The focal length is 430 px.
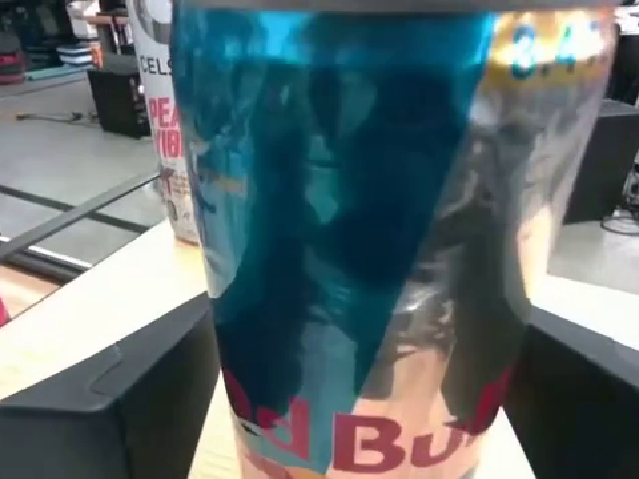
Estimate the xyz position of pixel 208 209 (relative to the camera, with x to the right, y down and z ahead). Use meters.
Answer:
(-0.017, -0.005, 0.066)

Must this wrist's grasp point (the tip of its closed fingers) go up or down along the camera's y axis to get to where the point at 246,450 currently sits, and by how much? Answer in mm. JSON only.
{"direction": "down", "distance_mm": 25}

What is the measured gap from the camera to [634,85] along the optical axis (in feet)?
8.322

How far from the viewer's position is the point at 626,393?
0.201 ft

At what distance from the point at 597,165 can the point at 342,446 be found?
2.467 metres

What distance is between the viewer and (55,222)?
0.664 ft

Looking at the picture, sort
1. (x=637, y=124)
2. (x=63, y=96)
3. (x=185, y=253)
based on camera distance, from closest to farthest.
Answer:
(x=185, y=253), (x=637, y=124), (x=63, y=96)

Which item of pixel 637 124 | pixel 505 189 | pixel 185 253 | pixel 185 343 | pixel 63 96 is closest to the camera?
pixel 505 189

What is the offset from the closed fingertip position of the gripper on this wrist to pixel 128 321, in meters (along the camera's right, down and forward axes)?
(-0.097, 0.020, 0.086)

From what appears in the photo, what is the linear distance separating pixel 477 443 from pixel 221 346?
0.167ft

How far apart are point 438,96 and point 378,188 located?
13mm

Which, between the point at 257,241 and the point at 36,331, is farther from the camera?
the point at 36,331

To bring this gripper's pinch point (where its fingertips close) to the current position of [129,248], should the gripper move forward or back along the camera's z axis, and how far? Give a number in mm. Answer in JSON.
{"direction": "forward", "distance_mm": 136}

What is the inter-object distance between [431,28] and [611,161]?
8.280ft

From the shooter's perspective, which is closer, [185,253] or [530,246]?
[530,246]

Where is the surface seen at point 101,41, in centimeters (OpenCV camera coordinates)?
(-173.8, -157.8, 340.5)

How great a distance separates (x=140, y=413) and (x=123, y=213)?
97.60 inches

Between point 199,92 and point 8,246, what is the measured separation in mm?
175

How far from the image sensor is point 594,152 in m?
2.054

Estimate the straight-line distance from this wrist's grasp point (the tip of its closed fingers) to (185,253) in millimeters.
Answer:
158

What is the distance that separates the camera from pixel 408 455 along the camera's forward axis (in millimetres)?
77

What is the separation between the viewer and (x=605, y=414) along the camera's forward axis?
0.214 feet

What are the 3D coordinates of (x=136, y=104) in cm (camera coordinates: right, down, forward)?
(-134.4, -99.1, 314.8)

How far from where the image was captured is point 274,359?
2.78 inches

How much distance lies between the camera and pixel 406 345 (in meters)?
0.065

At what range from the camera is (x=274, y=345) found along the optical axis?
6.9cm
